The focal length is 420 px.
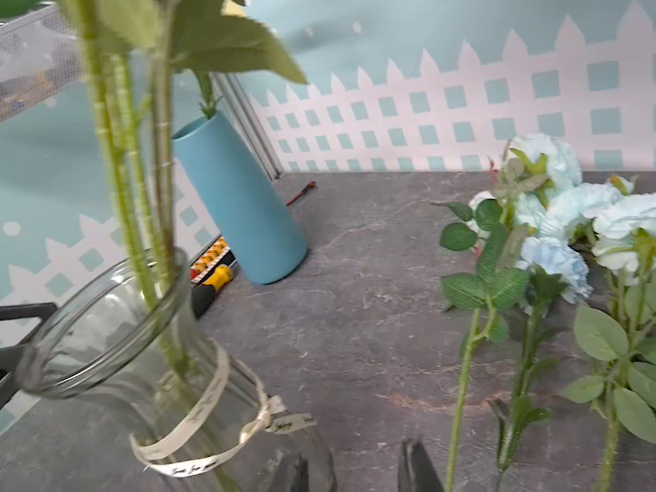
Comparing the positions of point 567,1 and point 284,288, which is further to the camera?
point 284,288

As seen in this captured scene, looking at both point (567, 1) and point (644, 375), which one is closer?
point (644, 375)

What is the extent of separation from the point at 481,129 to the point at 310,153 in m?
0.381

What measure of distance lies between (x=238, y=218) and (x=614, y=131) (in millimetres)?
468

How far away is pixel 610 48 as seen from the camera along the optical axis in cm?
44.2

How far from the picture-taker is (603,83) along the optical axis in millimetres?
465

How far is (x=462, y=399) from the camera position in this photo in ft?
1.098

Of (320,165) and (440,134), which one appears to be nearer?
(440,134)

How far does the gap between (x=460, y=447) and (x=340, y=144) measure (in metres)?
0.584

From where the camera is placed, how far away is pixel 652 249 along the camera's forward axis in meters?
0.327

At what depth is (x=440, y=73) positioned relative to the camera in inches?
23.03

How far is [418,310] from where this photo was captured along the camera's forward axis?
17.35 inches

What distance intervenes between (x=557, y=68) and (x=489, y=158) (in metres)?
0.149

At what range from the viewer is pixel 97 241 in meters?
0.748

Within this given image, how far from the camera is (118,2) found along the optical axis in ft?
0.554

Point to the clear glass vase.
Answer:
[143, 349]

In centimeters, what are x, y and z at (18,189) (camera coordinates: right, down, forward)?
(-47.2, -8.1, 66.6)

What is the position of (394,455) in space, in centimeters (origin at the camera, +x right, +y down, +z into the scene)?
(5.4, 15.5, 33.3)
